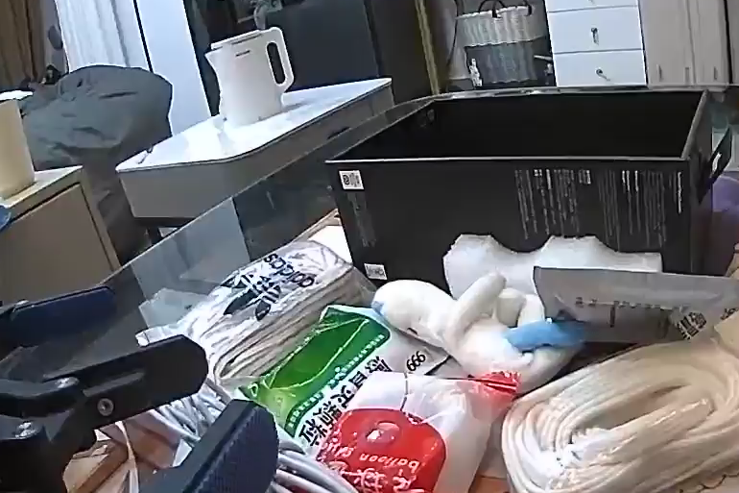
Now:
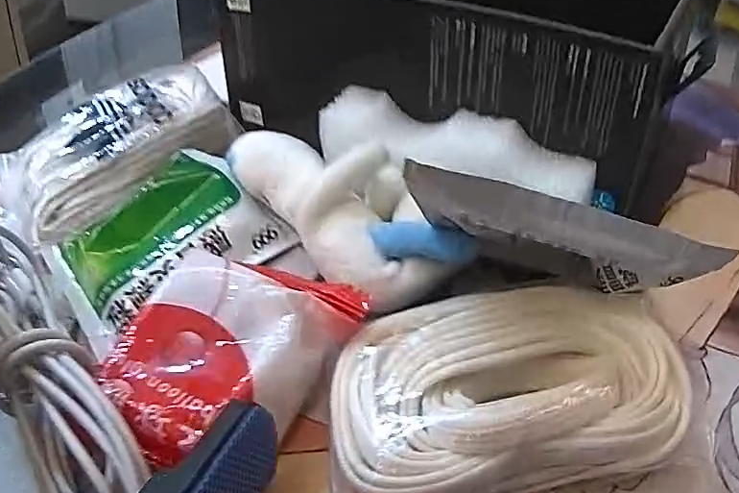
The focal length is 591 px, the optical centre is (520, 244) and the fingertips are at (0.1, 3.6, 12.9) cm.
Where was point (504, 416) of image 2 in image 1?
[630, 432]
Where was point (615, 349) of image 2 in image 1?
[701, 377]
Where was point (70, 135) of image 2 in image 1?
[224, 304]
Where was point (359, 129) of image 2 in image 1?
[476, 266]
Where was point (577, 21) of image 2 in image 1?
[621, 151]
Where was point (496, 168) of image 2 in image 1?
[589, 265]
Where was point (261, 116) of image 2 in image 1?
[384, 272]
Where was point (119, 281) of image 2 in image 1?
[306, 406]
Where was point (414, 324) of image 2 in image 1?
[553, 392]
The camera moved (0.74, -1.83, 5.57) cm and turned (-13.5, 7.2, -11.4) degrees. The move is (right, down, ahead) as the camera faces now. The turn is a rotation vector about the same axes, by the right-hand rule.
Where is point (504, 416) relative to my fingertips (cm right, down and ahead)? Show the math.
Match in image 1: (630, 432)
Lens distortion: small
With the camera's turn undone = (630, 432) rotated by (13.5, -7.2, 11.4) degrees = (528, 296)
Shift in y = 296 - 416 = -120 px
Pixels from centre = 296 - 244 = 52 px
Depth = (focal length * move down - pixels from centre * move ahead) / shift = (591 * (-1.83) - 52 * 5.57) / (-120) = (-1081.53 - 289.64) / (-120) = -1371.17 / (-120) = 11.4 cm
Right of the camera = (x - centre x) * depth / focal length = (504 - 520) * 11.4 / 591 = -0.3 cm
Down from the camera = (y - centre y) * depth / focal length = (416 - 244) * 11.4 / 591 = 3.3 cm
From the fingertips = (right, down, depth) - fingertips = (-0.3, 3.3, 11.4) - (0.1, 3.6, 12.9) = (-0.4, -0.3, -1.5) cm
Would the fingertips close on that exact spot? yes
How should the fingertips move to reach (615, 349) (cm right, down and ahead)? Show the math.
Match in image 1: (701, 377)
Lens distortion: too large to triangulate
Depth by eye ~ 13.9 cm
Right of the camera = (x - centre x) * depth / focal length = (615 - 520) * 13.9 / 591 = 2.2 cm
Down from the camera = (y - centre y) * depth / focal length = (349 - 244) * 13.9 / 591 = 2.5 cm
From the fingertips = (right, down, depth) - fingertips = (2.2, 2.5, 13.9) - (0.1, 3.6, 12.9) = (2.1, -1.1, 1.0) cm
Would the fingertips close on that exact spot? maybe
